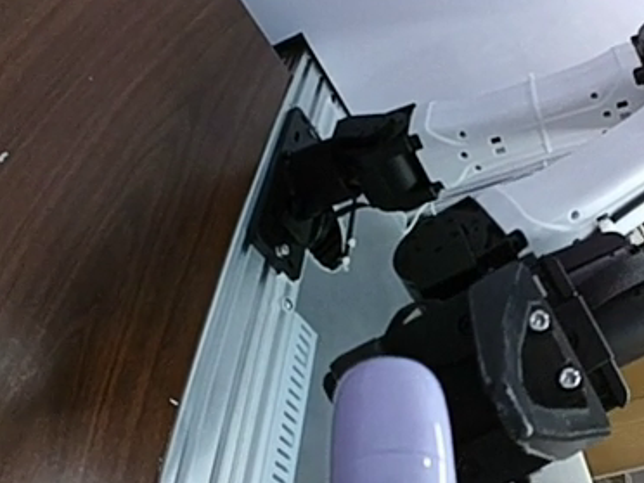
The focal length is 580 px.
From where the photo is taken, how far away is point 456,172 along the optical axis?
1.520 ft

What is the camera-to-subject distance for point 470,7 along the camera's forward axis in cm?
61.8

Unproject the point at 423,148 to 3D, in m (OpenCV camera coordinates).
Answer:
(0.081, -0.076, 0.461)

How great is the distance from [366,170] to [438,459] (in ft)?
1.376

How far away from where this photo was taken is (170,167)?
0.427m

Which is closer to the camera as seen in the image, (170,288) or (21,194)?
(21,194)

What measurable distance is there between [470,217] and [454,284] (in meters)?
0.043

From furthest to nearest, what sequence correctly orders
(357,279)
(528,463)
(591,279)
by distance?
(357,279), (591,279), (528,463)

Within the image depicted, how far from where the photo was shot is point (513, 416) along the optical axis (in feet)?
0.464

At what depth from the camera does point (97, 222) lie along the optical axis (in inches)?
13.79

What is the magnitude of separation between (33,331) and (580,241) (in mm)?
294

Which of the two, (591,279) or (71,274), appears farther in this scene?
(71,274)

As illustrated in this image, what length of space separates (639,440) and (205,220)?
2.788 metres

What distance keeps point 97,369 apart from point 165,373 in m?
0.056

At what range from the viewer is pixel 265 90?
0.585m

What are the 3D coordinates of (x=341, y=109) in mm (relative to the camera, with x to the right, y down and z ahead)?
(24, -170, 743)

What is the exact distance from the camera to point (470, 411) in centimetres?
18.8

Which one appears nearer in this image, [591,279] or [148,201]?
[591,279]

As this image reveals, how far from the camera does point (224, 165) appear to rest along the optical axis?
1.602 feet

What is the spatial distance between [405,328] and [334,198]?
34.4cm

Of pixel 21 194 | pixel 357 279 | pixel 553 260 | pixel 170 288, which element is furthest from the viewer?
pixel 357 279

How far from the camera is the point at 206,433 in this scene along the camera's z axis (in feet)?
1.238

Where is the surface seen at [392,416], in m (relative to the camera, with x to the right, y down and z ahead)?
(0.011, 0.027, 0.087)
